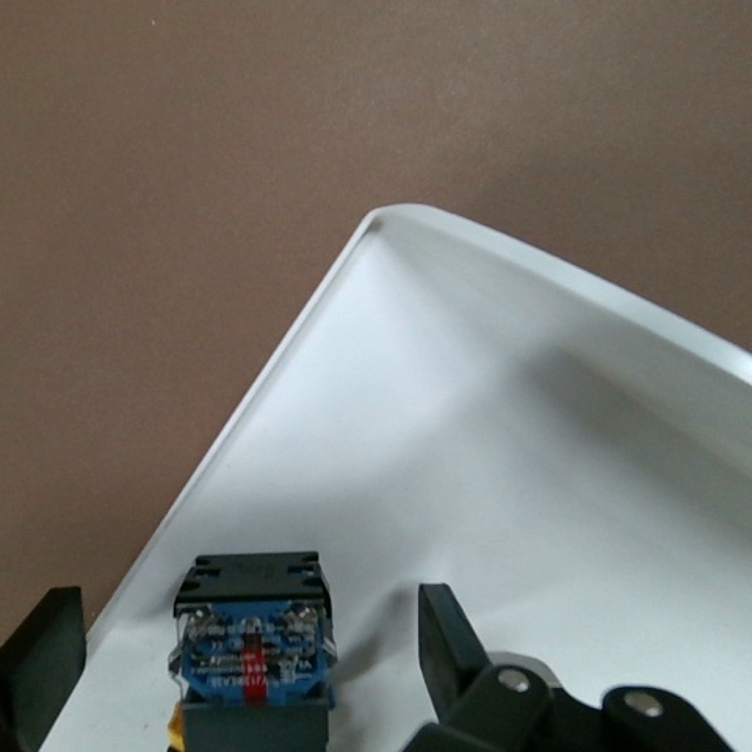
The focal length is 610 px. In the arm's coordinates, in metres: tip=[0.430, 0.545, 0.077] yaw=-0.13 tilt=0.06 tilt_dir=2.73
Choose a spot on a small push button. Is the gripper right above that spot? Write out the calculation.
Small push button: at (251, 633)
Where the gripper would land: (250, 599)
Error right in the picture ≈ 0.003 m
Error up in the picture ≈ 0.005 m (as if seen from straight overhead; perspective puts the point's pixel below the landing spot)
Picture right, in the arm's axes = (cos(yaw), sin(yaw)) = (cos(-0.13), sin(-0.13)) = (0.992, -0.130)
Picture up, in the arm's axes = (-sin(yaw), cos(yaw)) = (0.130, 0.992)
Move = error right * picture right + error up * picture up = 0.003 * (0.992, -0.130) + 0.005 * (0.130, 0.992) = (0.004, 0.005) m
Goal = tip + move = (0.430, 0.545) + (0.004, 0.005) = (0.434, 0.550) m
Length of the move = sqrt(0.004^2 + 0.005^2) = 0.006 m
Lined up (within 0.02 m)? 0.006 < 0.02, so yes
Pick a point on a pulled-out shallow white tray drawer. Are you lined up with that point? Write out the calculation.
Pulled-out shallow white tray drawer: at (538, 470)
Where the gripper would land: (250, 599)
Error right in the picture ≈ 0.076 m
Error up in the picture ≈ 0.035 m
Picture right, in the arm's axes = (cos(yaw), sin(yaw)) = (cos(-0.13), sin(-0.13)) = (0.992, -0.130)
Picture up, in the arm's axes = (-sin(yaw), cos(yaw)) = (0.130, 0.992)
Move = error right * picture right + error up * picture up = 0.076 * (0.992, -0.130) + 0.035 * (0.130, 0.992) = (0.080, 0.025) m
Goal = tip + move = (0.430, 0.545) + (0.080, 0.025) = (0.510, 0.570) m
Length of the move = sqrt(0.080^2 + 0.025^2) = 0.084 m
Lined up (within 0.02 m)? 0.084 >= 0.02, so no
